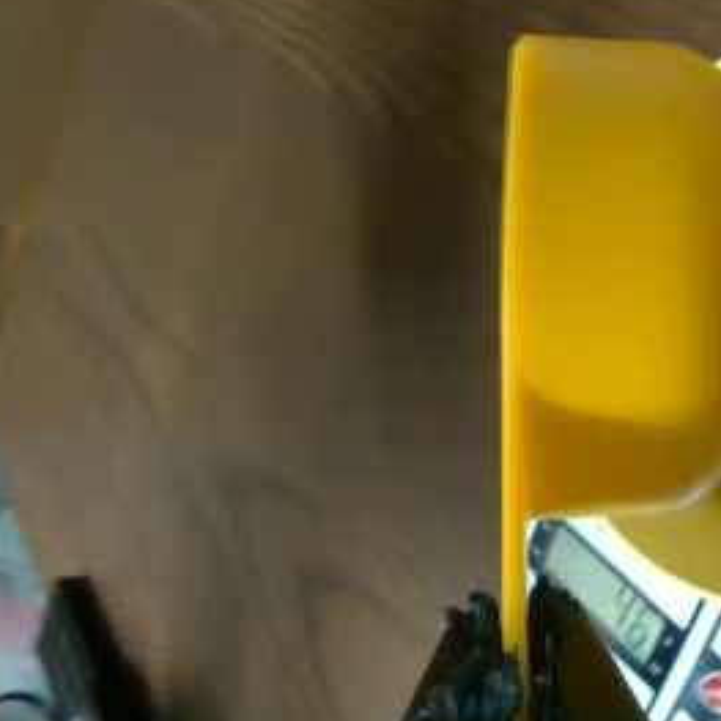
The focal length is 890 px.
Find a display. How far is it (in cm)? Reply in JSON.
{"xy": [620, 609], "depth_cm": 27.8}
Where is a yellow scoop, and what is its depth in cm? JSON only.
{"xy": [631, 220], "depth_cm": 9.8}
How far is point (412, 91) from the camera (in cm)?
42.4
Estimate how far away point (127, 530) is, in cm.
59.4
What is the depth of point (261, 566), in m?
0.466
